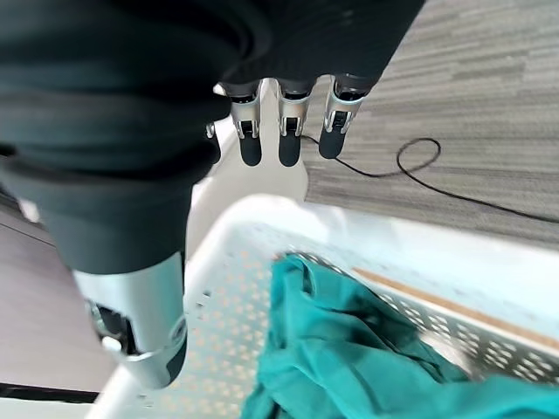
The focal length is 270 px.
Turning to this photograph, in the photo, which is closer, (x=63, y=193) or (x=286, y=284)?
(x=63, y=193)

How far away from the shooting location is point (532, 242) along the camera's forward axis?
0.547 metres

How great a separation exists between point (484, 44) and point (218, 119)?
1.122 metres

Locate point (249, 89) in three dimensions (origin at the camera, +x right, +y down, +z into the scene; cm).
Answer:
(-0.7, -6.0, 12.7)

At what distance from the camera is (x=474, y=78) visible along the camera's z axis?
78.3 centimetres

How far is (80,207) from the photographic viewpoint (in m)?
0.054

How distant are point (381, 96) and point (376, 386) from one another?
101.7 cm

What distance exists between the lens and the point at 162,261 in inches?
2.76

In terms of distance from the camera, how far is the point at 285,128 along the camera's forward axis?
0.173 meters

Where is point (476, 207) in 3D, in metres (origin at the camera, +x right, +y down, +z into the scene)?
(0.482, -0.031, 0.632)

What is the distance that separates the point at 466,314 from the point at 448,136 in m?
0.759

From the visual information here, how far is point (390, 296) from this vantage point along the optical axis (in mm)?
199

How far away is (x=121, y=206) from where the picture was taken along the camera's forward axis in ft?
0.178

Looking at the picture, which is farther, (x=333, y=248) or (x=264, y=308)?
(x=264, y=308)

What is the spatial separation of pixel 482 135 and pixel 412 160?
16.3cm

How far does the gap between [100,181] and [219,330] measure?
217 millimetres

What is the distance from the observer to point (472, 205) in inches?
25.09

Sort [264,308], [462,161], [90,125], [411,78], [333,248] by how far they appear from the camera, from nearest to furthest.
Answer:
[90,125], [333,248], [264,308], [462,161], [411,78]

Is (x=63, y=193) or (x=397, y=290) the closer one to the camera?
(x=63, y=193)

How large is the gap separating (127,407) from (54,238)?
20.0 centimetres

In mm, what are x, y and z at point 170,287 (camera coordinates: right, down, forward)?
(-26, 19, 77)

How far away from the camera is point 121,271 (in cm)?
6.6

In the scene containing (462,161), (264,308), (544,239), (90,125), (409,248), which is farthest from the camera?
(462,161)
